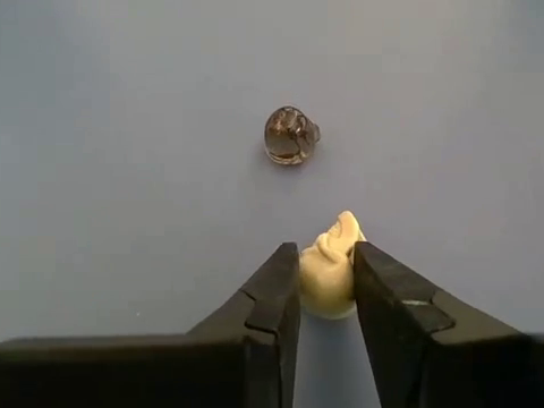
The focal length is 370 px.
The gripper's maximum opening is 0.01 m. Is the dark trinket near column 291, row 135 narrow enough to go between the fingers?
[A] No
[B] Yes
[A]

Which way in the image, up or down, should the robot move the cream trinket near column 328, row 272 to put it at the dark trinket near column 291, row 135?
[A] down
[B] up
[B]

